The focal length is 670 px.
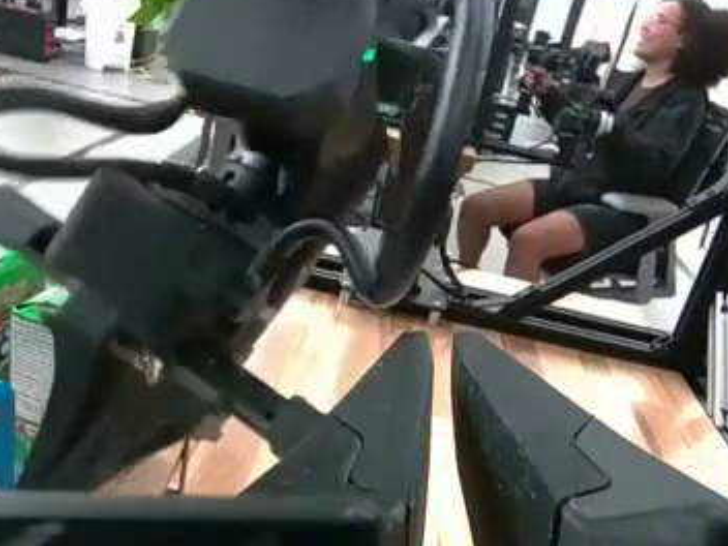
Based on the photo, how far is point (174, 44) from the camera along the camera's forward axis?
0.687 feet

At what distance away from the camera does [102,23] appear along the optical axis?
473.8 centimetres

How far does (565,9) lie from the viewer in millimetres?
4139

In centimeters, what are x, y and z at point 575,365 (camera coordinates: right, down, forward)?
(24.2, 10.4, 75.9)

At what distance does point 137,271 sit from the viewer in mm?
221

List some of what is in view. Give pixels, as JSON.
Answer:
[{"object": "person", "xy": [631, 127]}]

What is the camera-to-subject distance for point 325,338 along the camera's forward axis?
70.4 cm

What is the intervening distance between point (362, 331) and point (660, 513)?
68.8cm

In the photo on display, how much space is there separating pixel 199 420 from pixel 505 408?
208 millimetres

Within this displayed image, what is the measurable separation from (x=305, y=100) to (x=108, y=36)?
5.17 m

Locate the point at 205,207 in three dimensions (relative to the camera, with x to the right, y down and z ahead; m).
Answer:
(-0.055, -0.023, 0.235)

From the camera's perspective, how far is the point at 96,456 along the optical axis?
261 millimetres

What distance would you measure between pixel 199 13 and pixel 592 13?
4.47 m

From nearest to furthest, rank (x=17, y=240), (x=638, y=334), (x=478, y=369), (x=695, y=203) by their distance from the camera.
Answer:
(x=478, y=369) → (x=17, y=240) → (x=695, y=203) → (x=638, y=334)

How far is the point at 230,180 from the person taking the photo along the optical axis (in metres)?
0.25

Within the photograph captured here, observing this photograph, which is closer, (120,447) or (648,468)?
(648,468)

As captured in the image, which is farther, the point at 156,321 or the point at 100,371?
the point at 100,371

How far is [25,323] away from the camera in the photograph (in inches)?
13.21
